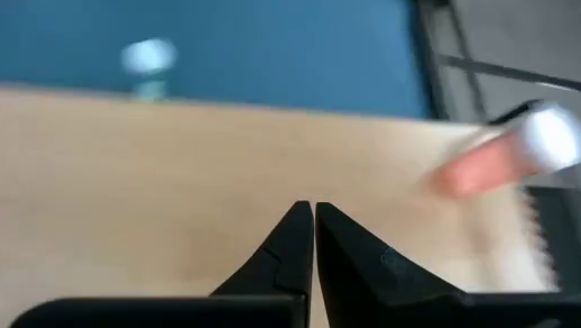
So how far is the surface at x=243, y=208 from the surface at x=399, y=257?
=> approx. 10cm
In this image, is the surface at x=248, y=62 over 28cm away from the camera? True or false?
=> true
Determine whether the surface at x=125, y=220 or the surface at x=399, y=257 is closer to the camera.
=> the surface at x=399, y=257
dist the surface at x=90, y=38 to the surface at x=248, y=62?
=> approx. 15cm
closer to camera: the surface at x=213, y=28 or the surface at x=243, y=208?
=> the surface at x=243, y=208
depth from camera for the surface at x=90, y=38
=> approx. 32cm
